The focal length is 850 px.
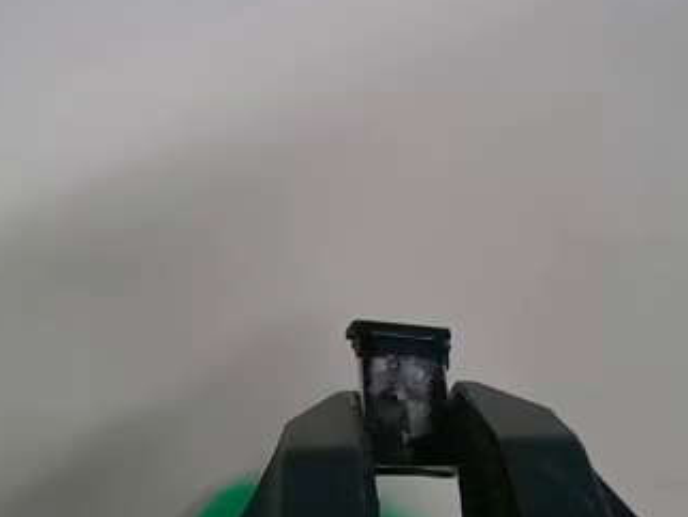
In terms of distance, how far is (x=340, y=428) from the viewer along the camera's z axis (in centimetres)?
8.2

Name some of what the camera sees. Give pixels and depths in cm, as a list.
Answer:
- tiny black receiver (400, 389): 9.9 cm

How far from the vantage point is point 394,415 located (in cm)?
9.6

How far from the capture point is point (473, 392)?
3.60 inches

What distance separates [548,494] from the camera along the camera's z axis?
0.227 feet
